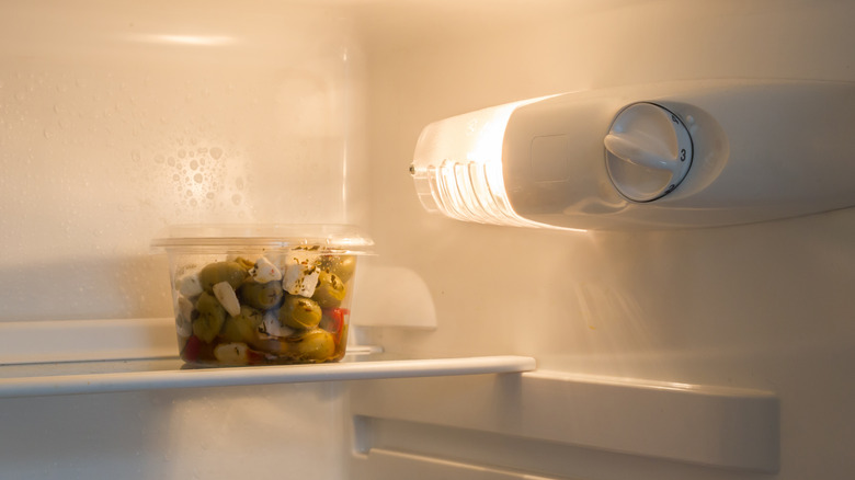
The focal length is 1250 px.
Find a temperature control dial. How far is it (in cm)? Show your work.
Position in the image: (647, 151)
Opposite edges: (643, 201), (650, 103)
Apparent span = sqrt((650 - 643)^2 + (201 - 103)^2) = 98 px
Actual span ≈ 4.6 cm
Depth = focal length * actual span / apparent span = 1250 * 4.6 / 98 = 58.7 cm
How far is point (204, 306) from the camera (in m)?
0.656
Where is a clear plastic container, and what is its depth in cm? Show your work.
Position in the image: (263, 290)
Opposite edges: (173, 295), (353, 288)
Apparent span = sqrt((353 - 173)^2 + (295 - 288)^2) = 180 px
Actual span ≈ 9.5 cm
Depth = focal length * actual span / apparent span = 1250 * 9.5 / 180 = 66.0 cm
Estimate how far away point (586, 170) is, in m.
0.609
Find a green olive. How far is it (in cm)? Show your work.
Position in the image: (208, 317)
Opposite edges: (206, 342), (209, 294)
Apparent span = sqrt((209 - 206)^2 + (342 - 294)^2) = 48 px
Actual span ≈ 2.5 cm
Depth = focal length * actual span / apparent span = 1250 * 2.5 / 48 = 65.1 cm
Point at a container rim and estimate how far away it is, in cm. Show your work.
Position in the image: (265, 237)
Opposite edges: (154, 239), (373, 241)
Apparent span = sqrt((373 - 154)^2 + (241 - 239)^2) = 219 px
Actual span ≈ 12.2 cm
Depth = focal length * actual span / apparent span = 1250 * 12.2 / 219 = 69.6 cm
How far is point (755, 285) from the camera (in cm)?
61.9
